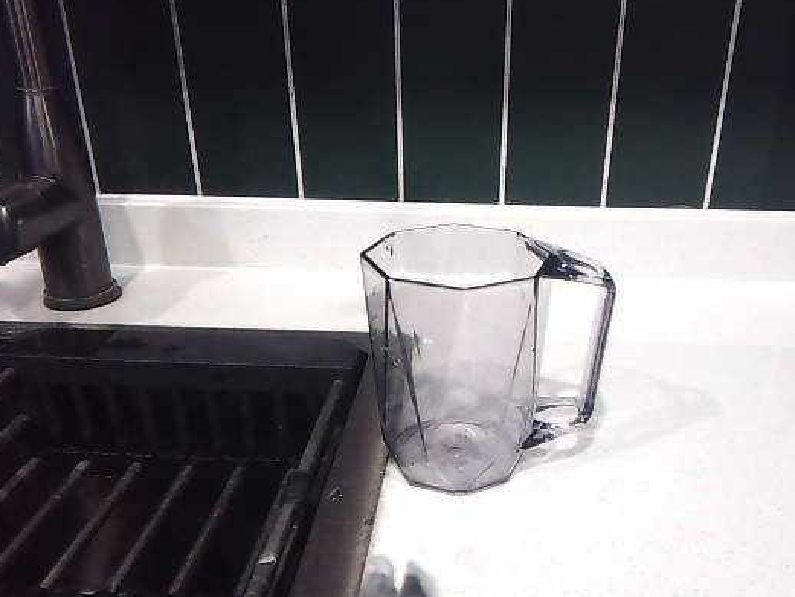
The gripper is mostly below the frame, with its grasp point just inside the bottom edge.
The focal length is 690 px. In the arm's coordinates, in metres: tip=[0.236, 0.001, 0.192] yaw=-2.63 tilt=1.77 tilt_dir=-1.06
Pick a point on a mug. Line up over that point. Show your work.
Mug: at (460, 358)
Spot straight below the gripper: below the image
Offset right in the image ≈ 0.004 m
Offset up in the image ≈ 0.173 m
Image right, in the arm's axes = (cos(yaw), sin(yaw)) = (cos(-2.63), sin(-2.63)) = (-0.872, -0.490)
Image up, in the arm's axes = (-sin(yaw), cos(yaw)) = (0.490, -0.872)
Move = offset right · image right + offset up · image up = 0.004 · (-0.872, -0.490) + 0.173 · (0.490, -0.872) = (0.081, -0.153) m
Goal = tip + move = (0.236, 0.001) + (0.081, -0.153) = (0.317, -0.152) m
Length of the move = √(0.081² + (-0.153)²) = 0.173 m
Lined up before moving (within 0.02 m)? 0.173 ≥ 0.02, so no
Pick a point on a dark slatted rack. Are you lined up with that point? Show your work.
Dark slatted rack: at (101, 521)
Spot straight below the gripper: below the image
Offset right in the image ≈ -0.193 m
Offset up in the image ≈ 0.240 m
Image right, in the arm's axes = (cos(yaw), sin(yaw)) = (cos(-2.63), sin(-2.63)) = (-0.872, -0.490)
Image up, in the arm's axes = (-sin(yaw), cos(yaw)) = (0.490, -0.872)
Move = offset right · image right + offset up · image up = -0.193 · (-0.872, -0.490) + 0.240 · (0.490, -0.872) = (0.286, -0.115) m
Goal = tip + move = (0.236, 0.001) + (0.286, -0.115) = (0.522, -0.114) m
Length of the move = √(0.286² + (-0.115)²) = 0.308 m
Lined up (within 0.02 m)? 0.308 ≥ 0.02, so no
